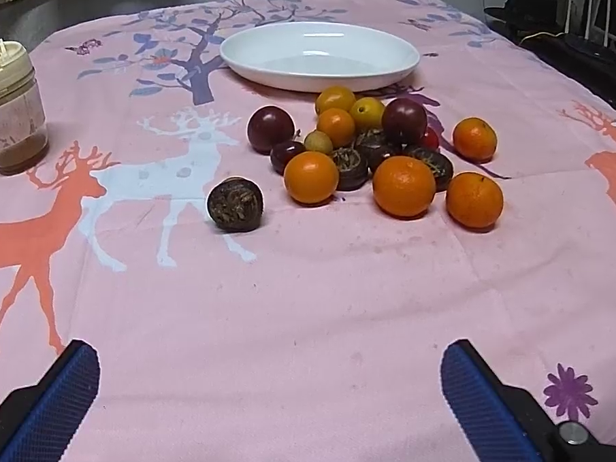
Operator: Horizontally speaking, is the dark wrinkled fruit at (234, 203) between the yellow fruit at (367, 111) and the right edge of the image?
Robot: no
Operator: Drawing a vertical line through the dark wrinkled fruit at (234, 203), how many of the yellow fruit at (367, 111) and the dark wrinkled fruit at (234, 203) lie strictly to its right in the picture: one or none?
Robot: one
